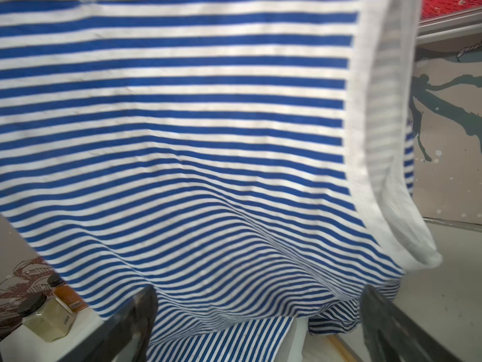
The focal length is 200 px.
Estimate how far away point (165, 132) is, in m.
0.120
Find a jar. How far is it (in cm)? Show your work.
Location: (48, 318)
Opposite edges: (25, 300), (67, 332)
Apparent size = sqrt((67 - 25)^2 + (332 - 300)^2) = 53 px
Physical size ≈ 11.2 cm
Distance = focal length * physical size / apparent size = 200 * 11.2 / 53 = 42.3 cm
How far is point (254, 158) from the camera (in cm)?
11.5
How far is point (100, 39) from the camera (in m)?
0.099
